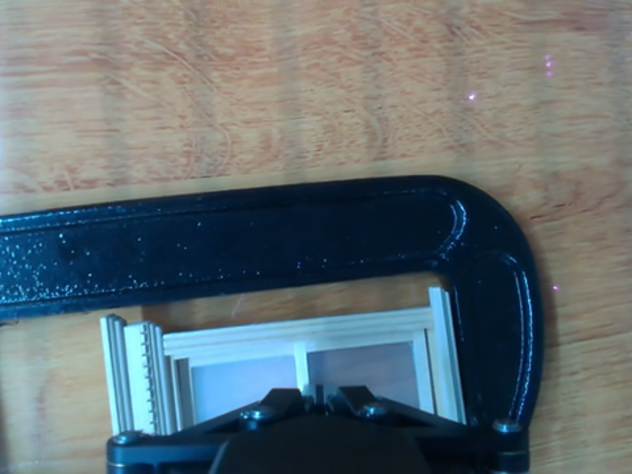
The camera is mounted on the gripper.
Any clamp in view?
Yes
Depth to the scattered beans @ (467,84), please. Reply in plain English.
I don't see any scattered beans in this image.
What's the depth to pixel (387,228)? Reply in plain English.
From where the picture was taken, pixel (387,228) is about 26.8 cm away.
